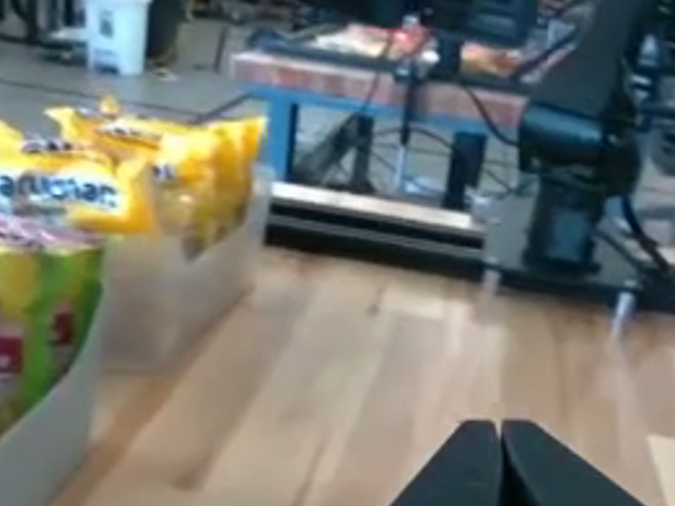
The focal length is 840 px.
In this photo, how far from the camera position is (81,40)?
548.4 cm

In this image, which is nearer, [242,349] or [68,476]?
[68,476]

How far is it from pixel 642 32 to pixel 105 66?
5173mm

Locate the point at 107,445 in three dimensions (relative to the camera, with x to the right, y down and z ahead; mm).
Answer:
(-110, 93, 414)

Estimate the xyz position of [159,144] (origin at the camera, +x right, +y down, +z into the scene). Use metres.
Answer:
(-0.108, -0.067, 0.543)

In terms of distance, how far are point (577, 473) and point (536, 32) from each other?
1.030 feet

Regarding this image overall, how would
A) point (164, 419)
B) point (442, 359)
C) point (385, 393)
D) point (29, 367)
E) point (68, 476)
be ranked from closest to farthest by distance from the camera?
point (29, 367) < point (68, 476) < point (164, 419) < point (385, 393) < point (442, 359)

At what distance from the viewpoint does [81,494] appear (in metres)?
0.38

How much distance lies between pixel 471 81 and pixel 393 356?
126.2 cm

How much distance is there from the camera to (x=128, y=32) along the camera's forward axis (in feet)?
17.69

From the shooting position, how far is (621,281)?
64.6 cm

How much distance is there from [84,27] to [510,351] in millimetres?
5359

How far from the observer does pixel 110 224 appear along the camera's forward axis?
455 millimetres

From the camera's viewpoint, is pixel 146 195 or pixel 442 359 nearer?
pixel 146 195

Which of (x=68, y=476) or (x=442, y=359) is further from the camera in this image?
(x=442, y=359)

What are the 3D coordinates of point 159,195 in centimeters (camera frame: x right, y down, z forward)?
(-9.5, -3.0, 47.3)

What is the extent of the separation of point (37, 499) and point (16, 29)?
5.76m

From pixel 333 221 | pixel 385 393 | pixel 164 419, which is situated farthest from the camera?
pixel 333 221

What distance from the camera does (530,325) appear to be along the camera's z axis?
23.88 inches

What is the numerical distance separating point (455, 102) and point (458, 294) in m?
1.06

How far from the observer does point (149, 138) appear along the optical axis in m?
0.55

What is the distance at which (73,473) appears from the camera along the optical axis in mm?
389

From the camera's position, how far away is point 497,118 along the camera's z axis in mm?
1643
